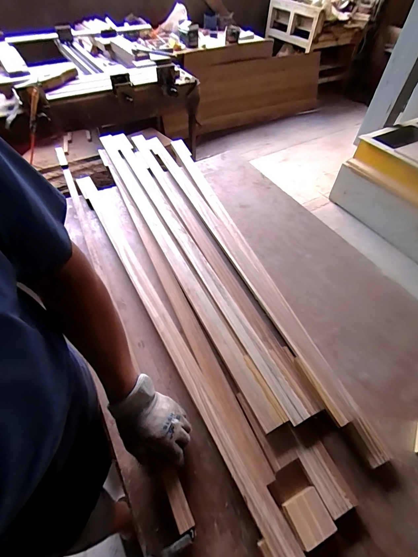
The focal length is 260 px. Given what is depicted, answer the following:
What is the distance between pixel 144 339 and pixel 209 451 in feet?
0.901

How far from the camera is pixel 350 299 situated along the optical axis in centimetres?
69.2

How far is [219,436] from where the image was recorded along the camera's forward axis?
0.480 m

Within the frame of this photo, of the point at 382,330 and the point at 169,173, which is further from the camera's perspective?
the point at 169,173

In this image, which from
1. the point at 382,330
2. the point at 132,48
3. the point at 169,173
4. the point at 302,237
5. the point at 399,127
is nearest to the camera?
the point at 382,330

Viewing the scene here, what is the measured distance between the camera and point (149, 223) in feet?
2.747

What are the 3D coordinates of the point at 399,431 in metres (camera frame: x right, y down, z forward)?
(0.377, 0.304, 0.521)

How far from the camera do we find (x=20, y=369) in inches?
9.37

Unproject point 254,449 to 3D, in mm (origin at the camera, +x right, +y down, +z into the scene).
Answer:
(83, 314, 482)

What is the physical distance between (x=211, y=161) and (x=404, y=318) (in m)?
0.909

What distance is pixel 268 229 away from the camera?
2.833 feet

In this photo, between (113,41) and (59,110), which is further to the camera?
(113,41)

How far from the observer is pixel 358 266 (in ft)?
2.514

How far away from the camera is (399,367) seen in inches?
23.43

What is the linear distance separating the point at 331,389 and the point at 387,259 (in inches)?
65.26

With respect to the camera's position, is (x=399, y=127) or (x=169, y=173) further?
(x=399, y=127)

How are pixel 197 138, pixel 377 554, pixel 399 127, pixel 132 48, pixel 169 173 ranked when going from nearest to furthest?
pixel 377 554 < pixel 169 173 < pixel 132 48 < pixel 399 127 < pixel 197 138

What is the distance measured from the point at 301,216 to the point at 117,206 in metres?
0.654

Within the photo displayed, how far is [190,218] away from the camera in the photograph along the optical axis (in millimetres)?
876

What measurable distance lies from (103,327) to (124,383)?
102mm

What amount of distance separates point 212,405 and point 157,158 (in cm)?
99.8

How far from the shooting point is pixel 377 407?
1.801 ft

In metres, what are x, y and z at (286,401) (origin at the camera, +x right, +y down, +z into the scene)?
(0.150, 0.240, 0.512)
